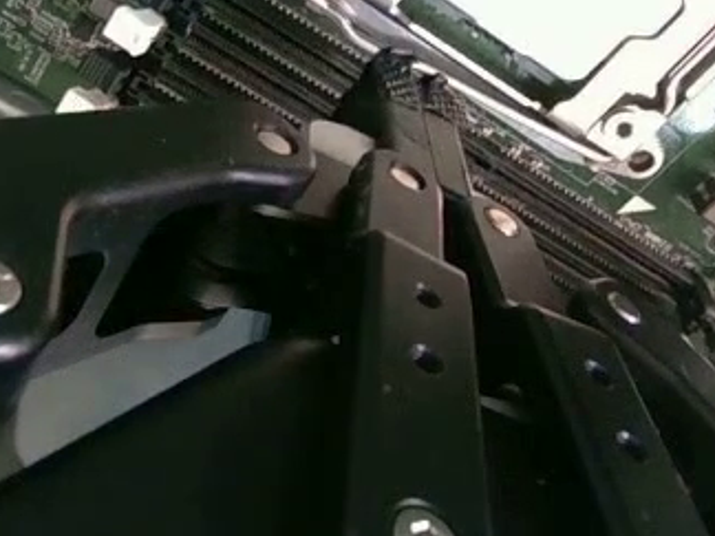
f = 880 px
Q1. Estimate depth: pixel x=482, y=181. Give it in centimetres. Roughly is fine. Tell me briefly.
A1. The camera is separated from pixel x=482, y=181 by 19 centimetres.

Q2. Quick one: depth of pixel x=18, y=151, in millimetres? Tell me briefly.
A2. The distance between the lens and pixel x=18, y=151 is 85 millimetres.

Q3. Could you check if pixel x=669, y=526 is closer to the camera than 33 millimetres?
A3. no

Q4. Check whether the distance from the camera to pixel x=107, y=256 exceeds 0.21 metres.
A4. no

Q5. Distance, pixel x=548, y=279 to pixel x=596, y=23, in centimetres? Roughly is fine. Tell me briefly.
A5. Measured point to point, pixel x=548, y=279 and pixel x=596, y=23 are 7 centimetres apart.

